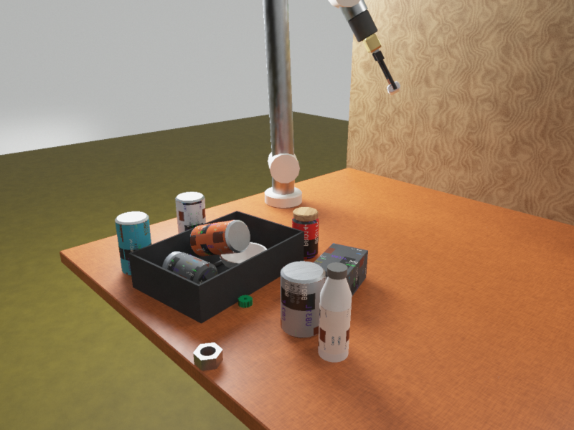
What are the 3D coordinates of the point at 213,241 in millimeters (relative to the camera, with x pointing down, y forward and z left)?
(53, 951, 146)

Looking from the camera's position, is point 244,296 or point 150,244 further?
point 150,244

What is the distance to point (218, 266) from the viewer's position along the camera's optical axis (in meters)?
1.03

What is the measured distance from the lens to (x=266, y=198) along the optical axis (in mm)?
1387

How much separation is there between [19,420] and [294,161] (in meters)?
1.18

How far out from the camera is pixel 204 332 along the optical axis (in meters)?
0.81

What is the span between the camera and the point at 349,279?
0.89 metres

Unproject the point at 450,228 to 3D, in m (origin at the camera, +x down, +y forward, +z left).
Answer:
(0.034, 1.242, -0.423)

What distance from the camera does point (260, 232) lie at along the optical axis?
43.63 inches

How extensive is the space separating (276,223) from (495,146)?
2.339 ft

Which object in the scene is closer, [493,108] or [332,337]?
[332,337]

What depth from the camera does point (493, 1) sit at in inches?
49.89

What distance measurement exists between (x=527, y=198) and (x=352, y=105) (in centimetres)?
65.9

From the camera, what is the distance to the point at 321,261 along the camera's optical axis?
920mm

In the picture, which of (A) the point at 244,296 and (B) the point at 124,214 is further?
(B) the point at 124,214

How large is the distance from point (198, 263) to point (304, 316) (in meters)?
0.24

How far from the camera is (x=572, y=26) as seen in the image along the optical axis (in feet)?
3.78
